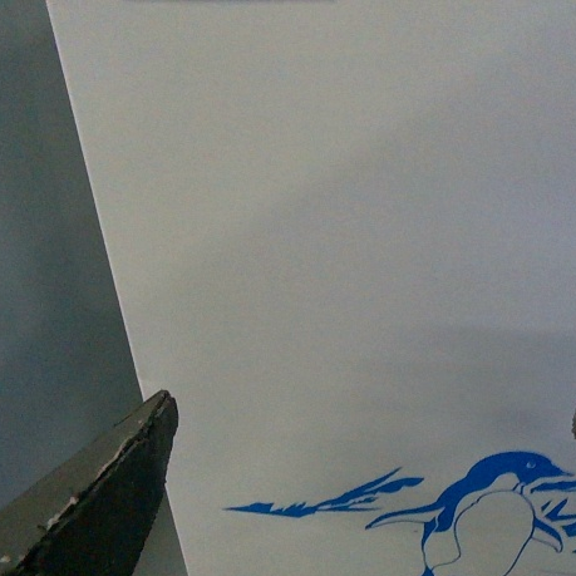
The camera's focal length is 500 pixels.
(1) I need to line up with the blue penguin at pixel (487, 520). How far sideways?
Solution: 2.8 inches right
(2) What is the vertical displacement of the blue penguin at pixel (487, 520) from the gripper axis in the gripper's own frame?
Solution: 5.7 inches down
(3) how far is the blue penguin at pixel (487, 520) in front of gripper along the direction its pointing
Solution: 3.3 inches
